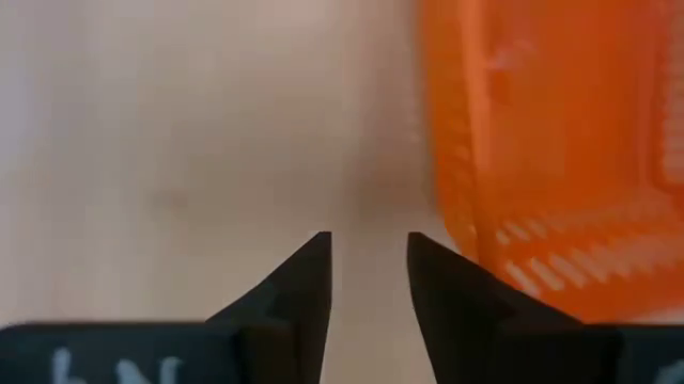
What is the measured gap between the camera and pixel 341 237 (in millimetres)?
136

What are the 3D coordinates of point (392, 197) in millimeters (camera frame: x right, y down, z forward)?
(21, 2, 134)

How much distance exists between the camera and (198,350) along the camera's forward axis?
0.035 m

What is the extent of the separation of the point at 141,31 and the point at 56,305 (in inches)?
4.27

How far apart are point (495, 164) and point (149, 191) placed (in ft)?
0.420

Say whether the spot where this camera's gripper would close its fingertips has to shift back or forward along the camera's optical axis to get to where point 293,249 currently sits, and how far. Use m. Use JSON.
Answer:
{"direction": "forward", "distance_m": 0.025}

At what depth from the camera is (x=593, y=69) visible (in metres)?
0.128

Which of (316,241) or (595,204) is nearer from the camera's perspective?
(316,241)

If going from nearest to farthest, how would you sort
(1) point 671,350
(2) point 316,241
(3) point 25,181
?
(1) point 671,350 < (2) point 316,241 < (3) point 25,181

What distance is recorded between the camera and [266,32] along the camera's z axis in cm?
11.7

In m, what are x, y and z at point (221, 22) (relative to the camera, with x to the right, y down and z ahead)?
(-0.039, -0.056, 0.114)

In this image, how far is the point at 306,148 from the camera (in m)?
0.129

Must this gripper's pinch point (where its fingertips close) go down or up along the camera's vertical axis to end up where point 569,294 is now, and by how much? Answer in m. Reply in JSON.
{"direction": "down", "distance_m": 0.024}

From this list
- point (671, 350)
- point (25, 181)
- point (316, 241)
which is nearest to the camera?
point (671, 350)

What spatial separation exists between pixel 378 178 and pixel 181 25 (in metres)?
0.085

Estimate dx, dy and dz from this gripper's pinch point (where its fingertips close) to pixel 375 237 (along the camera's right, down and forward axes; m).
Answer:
(0.004, -0.001, 0.029)

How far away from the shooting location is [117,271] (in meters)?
0.132

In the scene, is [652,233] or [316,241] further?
[652,233]

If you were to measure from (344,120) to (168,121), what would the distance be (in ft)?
0.201

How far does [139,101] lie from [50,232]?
61mm

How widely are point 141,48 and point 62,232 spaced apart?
0.074 meters

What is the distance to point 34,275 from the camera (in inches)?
5.10

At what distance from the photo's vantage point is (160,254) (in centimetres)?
13.2

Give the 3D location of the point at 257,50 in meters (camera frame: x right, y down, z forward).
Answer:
(-0.028, -0.048, 0.118)

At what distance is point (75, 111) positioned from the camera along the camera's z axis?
4.63 inches

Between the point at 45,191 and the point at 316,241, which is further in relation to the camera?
the point at 45,191

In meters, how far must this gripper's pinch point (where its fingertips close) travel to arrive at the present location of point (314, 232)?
0.031
